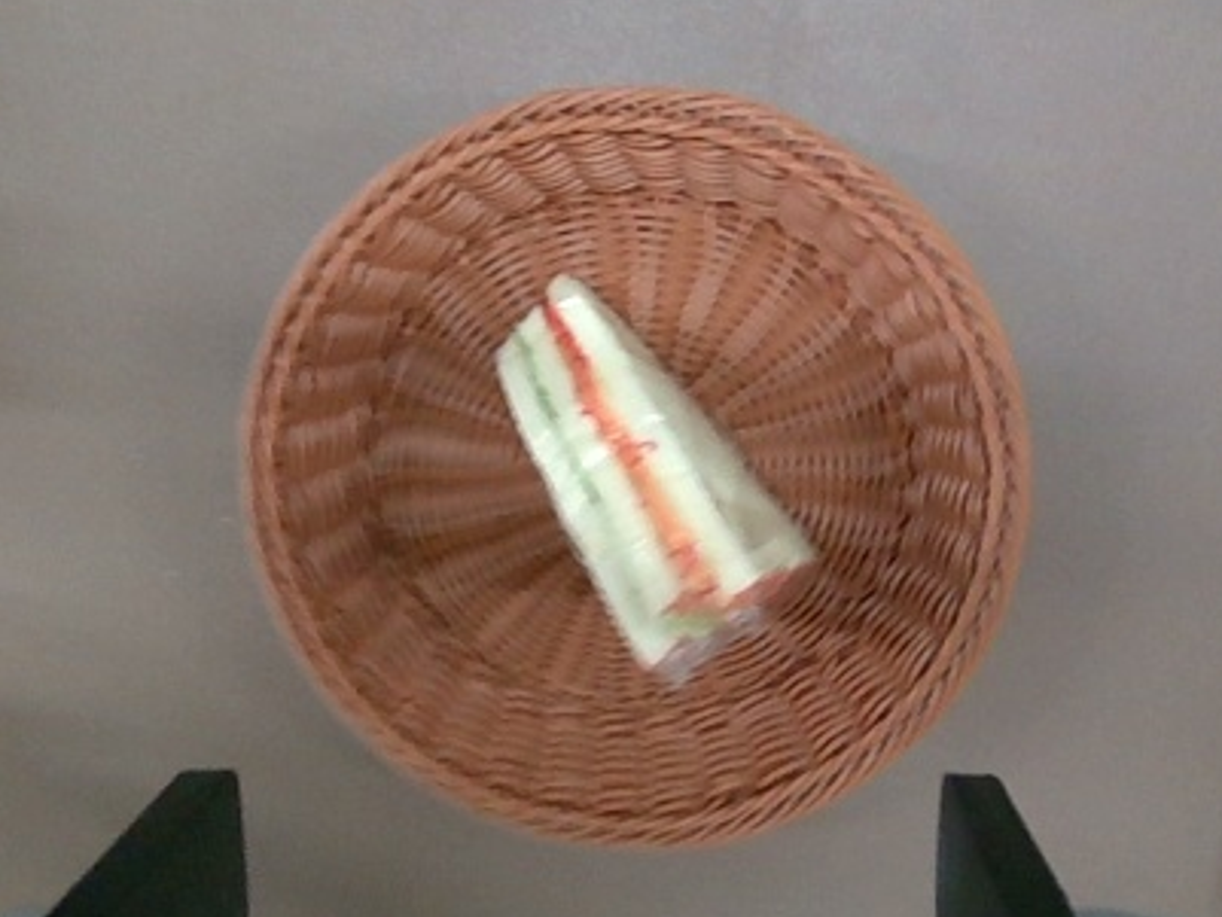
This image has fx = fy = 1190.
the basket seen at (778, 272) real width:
29 cm
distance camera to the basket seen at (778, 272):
46 cm
